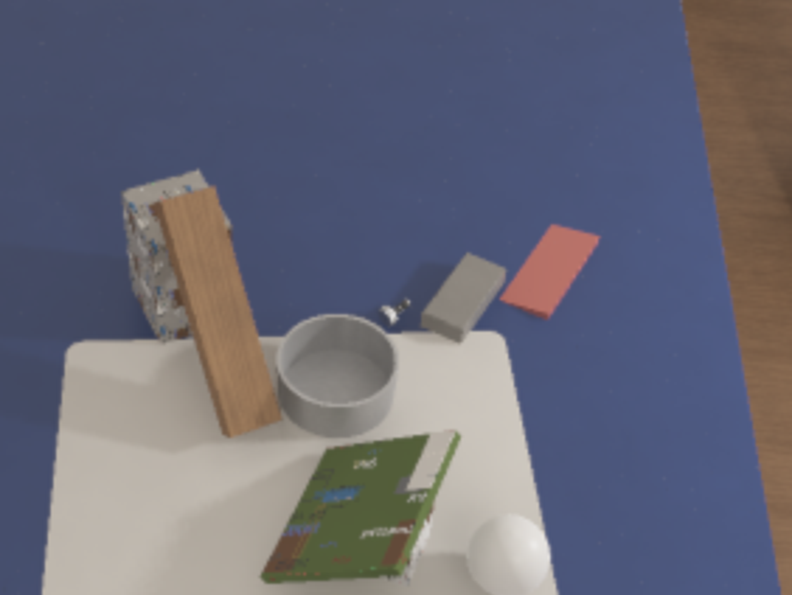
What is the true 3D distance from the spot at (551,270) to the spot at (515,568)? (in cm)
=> 39.1
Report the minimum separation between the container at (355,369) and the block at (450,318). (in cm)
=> 6.3
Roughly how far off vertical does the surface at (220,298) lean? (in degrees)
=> 44
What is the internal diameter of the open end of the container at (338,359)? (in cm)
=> 10.3
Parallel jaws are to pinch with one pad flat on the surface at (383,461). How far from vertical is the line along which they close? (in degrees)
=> 37
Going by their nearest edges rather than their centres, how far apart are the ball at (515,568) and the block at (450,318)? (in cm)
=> 22.3
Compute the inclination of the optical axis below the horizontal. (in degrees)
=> 46
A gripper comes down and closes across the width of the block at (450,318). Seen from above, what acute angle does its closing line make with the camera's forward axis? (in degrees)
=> 62
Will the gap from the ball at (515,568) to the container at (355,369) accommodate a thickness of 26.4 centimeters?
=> no
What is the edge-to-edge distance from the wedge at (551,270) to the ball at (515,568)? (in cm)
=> 26.7
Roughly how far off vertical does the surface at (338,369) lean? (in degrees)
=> 90
